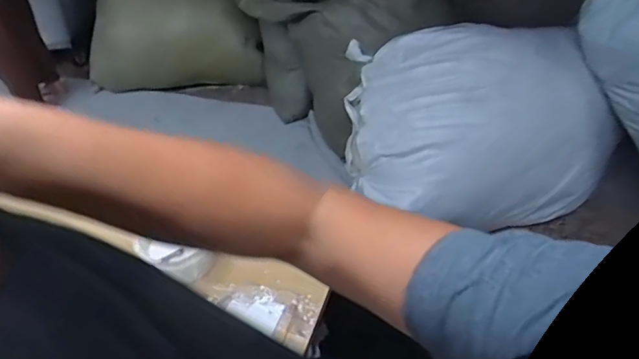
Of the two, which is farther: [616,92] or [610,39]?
[616,92]

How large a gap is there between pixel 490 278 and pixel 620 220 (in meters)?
1.512

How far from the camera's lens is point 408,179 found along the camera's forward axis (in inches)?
54.31

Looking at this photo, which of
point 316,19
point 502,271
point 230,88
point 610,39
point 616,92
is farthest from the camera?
point 230,88

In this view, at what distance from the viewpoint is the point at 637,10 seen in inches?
42.61

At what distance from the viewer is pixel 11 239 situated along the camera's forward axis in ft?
0.676

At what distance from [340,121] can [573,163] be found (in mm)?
788

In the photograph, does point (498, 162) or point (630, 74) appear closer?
point (630, 74)

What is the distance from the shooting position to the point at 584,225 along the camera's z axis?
5.075 ft

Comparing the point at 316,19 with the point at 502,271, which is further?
the point at 316,19

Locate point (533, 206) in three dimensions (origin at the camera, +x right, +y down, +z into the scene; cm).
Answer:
(63.6, 7.9, 148.8)

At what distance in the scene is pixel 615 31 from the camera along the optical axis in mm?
1126

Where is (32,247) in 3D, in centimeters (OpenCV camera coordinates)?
(-12.1, 2.9, 21.1)

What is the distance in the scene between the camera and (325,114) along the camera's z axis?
6.167ft

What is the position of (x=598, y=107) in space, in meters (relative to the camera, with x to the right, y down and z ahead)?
(0.783, -0.204, 1.403)

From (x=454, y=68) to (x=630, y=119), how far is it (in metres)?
0.482

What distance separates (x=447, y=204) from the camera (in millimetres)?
1438

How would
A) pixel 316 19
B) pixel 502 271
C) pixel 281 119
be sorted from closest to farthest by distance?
pixel 502 271, pixel 316 19, pixel 281 119

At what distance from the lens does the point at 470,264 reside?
0.928 feet

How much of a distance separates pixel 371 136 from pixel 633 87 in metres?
0.662

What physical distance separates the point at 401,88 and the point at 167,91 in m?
1.693

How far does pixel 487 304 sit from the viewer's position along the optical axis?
271 mm

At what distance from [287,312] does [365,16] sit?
53.50 inches
